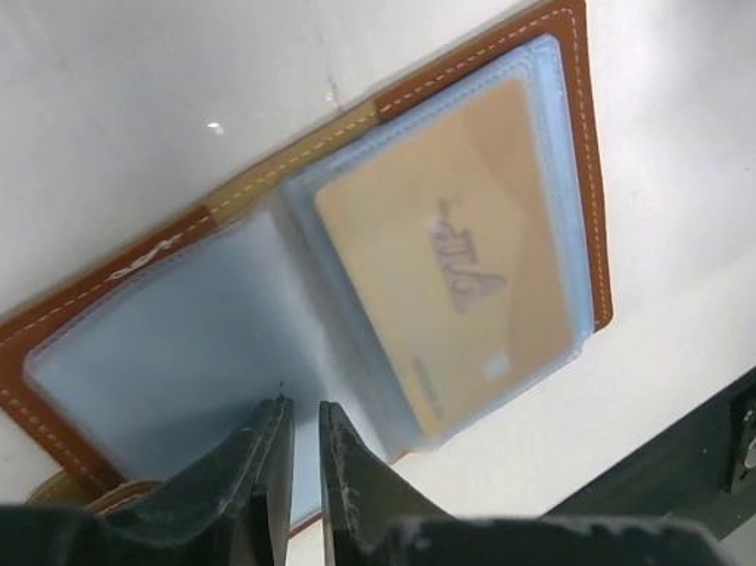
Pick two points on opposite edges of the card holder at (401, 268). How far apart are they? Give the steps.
Actual size ≈ 15.7 cm
Opposite edges: (66, 469), (596, 158)
Size in the image = √((596 - 66)² + (469 - 158)²) = 615 px
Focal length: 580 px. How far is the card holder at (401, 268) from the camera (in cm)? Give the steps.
Depth = focal length × actual size / size in the image = 580 × 15.7 / 615 = 14.8 cm
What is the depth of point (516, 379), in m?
0.17
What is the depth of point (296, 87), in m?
0.12
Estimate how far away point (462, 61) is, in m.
0.13
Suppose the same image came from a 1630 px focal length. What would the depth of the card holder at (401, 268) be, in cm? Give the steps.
Depth = focal length × actual size / size in the image = 1630 × 15.7 / 615 = 41.6 cm
